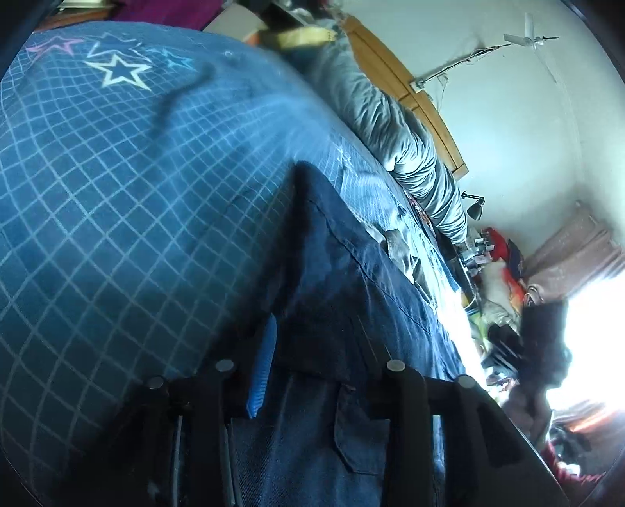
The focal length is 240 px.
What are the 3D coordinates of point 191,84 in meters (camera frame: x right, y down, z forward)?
(-0.111, -0.163, 0.158)

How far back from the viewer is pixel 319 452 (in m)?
0.10

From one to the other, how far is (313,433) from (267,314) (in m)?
0.07

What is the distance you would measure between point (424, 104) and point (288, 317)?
1.77 m

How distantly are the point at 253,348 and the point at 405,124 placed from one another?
1213mm

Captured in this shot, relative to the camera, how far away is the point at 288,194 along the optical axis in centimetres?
21.4

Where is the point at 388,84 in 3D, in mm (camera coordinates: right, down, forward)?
(510, -1167, 1218)

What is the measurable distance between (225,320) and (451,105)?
1.90 meters

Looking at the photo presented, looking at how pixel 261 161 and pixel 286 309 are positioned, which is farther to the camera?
pixel 261 161

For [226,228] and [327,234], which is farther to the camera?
[327,234]

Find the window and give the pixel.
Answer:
[598, 312]

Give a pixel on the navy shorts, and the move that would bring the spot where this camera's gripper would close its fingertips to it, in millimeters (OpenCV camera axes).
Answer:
[352,296], offset (32, -7, 50)

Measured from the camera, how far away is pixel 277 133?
10.52 inches

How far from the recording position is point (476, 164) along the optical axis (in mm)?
1460

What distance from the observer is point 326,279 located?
17.3cm

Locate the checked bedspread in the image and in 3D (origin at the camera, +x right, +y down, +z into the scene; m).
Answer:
(117, 203), at (-0.090, -0.027, 0.083)

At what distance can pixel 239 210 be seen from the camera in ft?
0.50

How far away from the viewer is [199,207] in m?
0.13

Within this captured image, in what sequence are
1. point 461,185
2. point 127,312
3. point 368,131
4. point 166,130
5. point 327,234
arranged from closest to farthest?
point 127,312, point 166,130, point 327,234, point 368,131, point 461,185

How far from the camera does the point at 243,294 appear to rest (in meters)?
0.13
